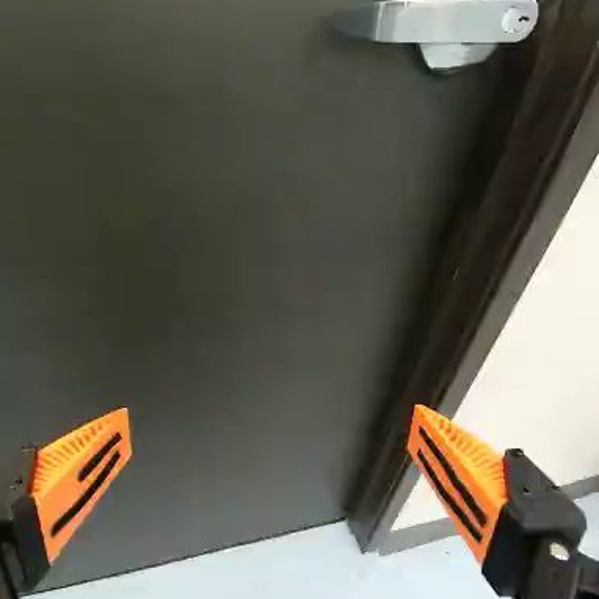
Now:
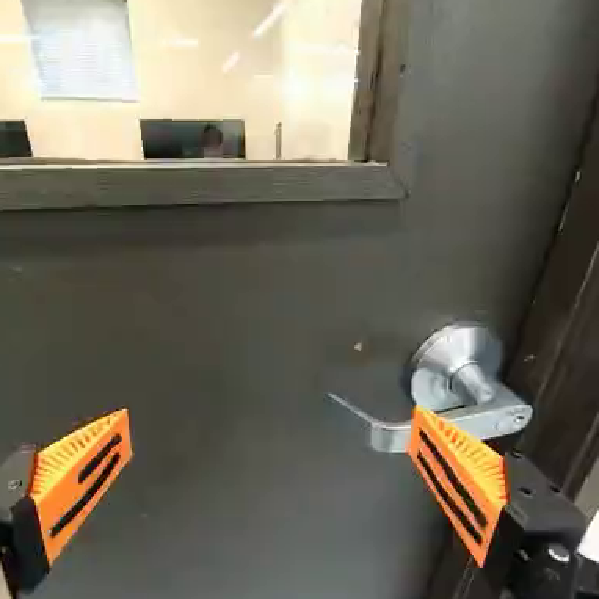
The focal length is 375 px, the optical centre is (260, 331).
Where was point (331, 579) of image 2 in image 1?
[326, 297]
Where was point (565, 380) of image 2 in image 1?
[574, 7]
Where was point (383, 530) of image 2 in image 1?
[377, 242]
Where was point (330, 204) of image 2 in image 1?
out of view
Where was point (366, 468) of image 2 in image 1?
[365, 148]
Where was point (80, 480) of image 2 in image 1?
on the gripper
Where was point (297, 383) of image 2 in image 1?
[300, 1]
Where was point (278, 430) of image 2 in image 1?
[279, 71]
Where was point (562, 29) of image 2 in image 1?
out of view
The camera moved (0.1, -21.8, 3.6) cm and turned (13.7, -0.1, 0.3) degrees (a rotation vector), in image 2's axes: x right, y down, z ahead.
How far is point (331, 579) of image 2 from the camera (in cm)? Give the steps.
Same point in image 1: (326, 297)
Lens distortion: small
Without the rotation = (326, 297) rotated by (-13.7, 0.1, -0.3) degrees = (327, 387)
Shift in y = 387 - 579 = -192 px
Pixels from centre = 387 - 331 = 56 px
Depth = (focal length * move down - pixels from centre * move ahead) / shift = (375 * (-21.8) - 56 * 3.6) / (-192) = (-8175 - 201.6) / (-192) = -8376.6 / (-192) = 43.6 cm
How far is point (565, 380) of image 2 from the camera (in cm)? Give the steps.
Same point in image 1: (574, 7)
Lens distortion: too large to triangulate
Depth by eye ~ 29.6 cm
